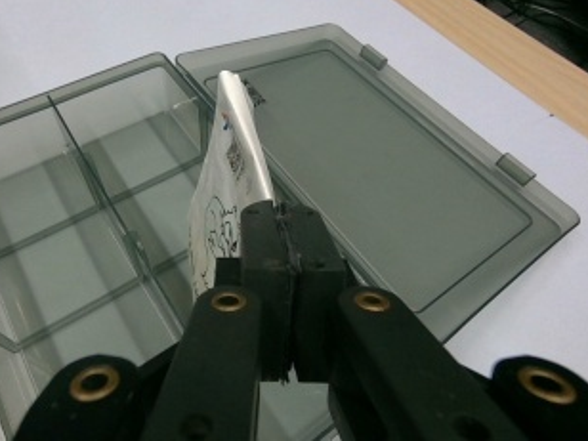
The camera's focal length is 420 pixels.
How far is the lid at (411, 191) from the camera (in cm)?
24.2
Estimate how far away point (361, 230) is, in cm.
21.4
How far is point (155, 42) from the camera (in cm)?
29.5
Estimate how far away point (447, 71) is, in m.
0.29
